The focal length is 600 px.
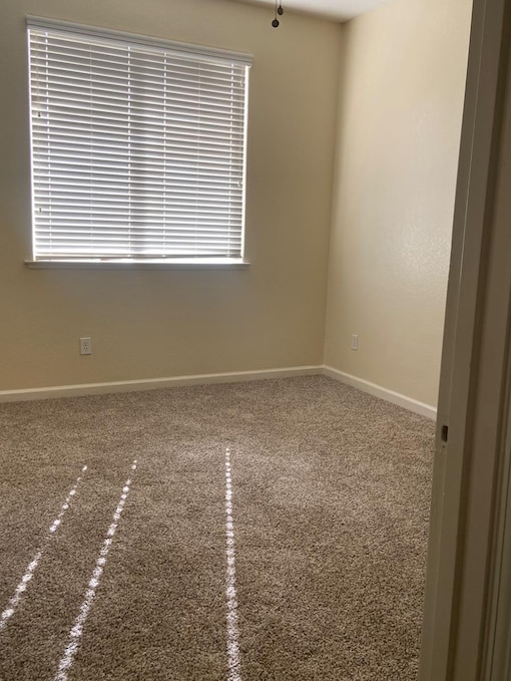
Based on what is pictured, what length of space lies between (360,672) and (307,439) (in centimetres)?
181

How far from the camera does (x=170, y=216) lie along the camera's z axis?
4.22 m

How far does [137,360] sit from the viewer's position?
424 centimetres

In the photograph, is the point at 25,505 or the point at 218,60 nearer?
the point at 25,505

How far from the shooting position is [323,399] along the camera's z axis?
165 inches

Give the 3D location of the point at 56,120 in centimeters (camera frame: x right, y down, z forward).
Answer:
(-125, -138, 377)

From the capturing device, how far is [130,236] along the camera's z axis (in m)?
4.11

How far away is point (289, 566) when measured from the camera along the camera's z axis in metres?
2.12

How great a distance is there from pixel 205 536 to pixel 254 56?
11.1ft

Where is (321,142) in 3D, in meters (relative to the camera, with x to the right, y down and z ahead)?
(0.50, -1.52, 4.61)

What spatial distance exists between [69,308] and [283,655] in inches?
112

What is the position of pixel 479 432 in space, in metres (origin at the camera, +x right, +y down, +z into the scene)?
(0.28, 0.11, 0.74)

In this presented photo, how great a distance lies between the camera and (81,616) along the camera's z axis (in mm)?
1822

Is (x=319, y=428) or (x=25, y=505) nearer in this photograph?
(x=25, y=505)

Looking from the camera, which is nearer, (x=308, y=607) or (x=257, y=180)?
(x=308, y=607)

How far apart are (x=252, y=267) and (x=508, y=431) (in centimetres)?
387

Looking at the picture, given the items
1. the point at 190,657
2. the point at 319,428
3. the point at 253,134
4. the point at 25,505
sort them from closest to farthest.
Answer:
the point at 190,657 < the point at 25,505 < the point at 319,428 < the point at 253,134

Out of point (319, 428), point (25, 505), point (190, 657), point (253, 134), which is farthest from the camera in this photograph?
point (253, 134)

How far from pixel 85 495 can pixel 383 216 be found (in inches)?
108

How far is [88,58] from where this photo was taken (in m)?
3.79

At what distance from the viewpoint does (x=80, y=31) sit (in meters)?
3.71

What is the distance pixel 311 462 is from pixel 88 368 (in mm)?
1794

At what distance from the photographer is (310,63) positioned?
14.6ft
